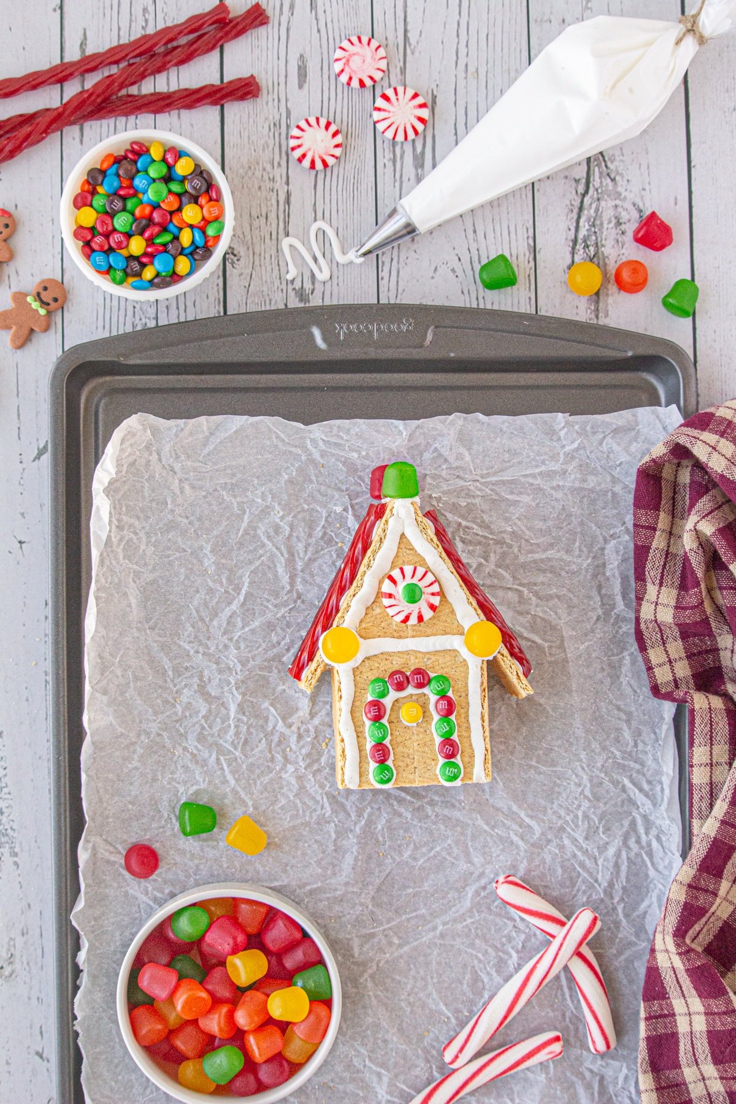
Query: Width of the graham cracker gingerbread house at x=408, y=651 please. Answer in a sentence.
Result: For the graham cracker gingerbread house at x=408, y=651, the width is 3.8 in.
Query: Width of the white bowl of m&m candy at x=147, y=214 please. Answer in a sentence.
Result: For the white bowl of m&m candy at x=147, y=214, the width is 3.1 in.
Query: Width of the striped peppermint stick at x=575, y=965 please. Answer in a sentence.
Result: For the striped peppermint stick at x=575, y=965, the width is 0.4 in.
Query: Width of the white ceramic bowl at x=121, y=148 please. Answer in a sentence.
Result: For the white ceramic bowl at x=121, y=148, the width is 3.1 in.
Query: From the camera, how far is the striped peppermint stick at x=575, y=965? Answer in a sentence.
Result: The camera sees the striped peppermint stick at x=575, y=965 at a depth of 22.3 in.
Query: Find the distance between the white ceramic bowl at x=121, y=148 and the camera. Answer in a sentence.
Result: By my estimate, the white ceramic bowl at x=121, y=148 is 22.8 in from the camera.
